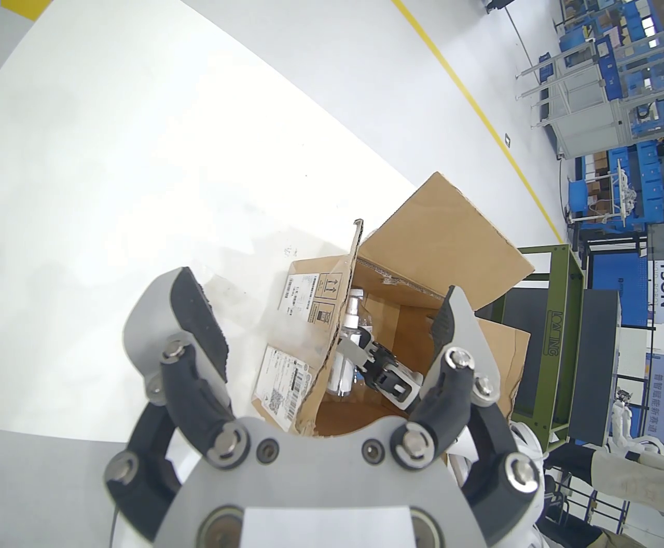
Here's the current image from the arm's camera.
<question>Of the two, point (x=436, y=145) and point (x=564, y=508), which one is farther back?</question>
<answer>Point (x=564, y=508).</answer>
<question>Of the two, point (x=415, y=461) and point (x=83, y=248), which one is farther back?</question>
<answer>Point (x=83, y=248).</answer>
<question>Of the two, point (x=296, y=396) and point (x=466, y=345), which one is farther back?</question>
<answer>Point (x=296, y=396).</answer>
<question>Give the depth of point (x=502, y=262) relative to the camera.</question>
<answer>Around 363 mm.</answer>
